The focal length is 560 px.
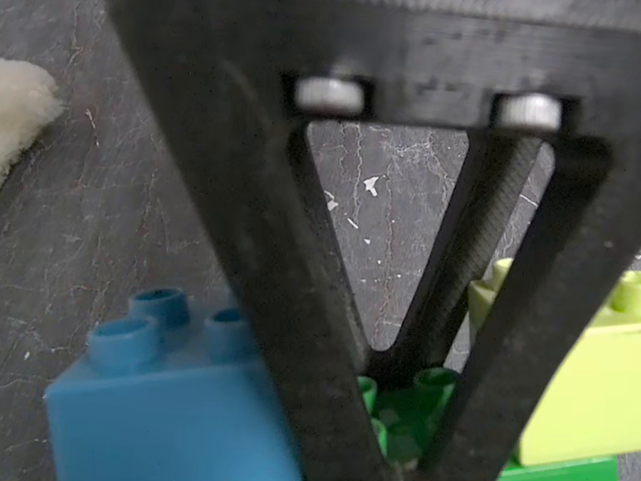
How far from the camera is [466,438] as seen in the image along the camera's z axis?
75mm

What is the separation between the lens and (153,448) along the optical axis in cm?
8.4

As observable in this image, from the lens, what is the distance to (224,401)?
0.271 feet

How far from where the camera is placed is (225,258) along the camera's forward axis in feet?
0.21

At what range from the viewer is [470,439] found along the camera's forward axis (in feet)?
0.24

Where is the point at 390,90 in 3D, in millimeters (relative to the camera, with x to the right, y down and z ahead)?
(7, -14, 54)

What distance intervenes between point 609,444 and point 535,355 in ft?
0.10

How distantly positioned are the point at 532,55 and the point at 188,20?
0.03 m

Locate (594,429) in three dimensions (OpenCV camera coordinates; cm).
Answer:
(4.4, 2.8, 8.4)

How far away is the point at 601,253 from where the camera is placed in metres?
0.06

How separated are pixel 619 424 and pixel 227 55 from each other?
7.7 centimetres

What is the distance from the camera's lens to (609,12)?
1.95 inches

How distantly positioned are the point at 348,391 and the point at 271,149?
0.03 meters

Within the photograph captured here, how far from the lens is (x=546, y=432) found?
0.277 ft

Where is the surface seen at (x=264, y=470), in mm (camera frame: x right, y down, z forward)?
(-7, 31, 84)

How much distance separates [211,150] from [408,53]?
2.1cm

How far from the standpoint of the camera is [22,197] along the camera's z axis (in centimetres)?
36.0

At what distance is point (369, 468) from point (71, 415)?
0.136ft
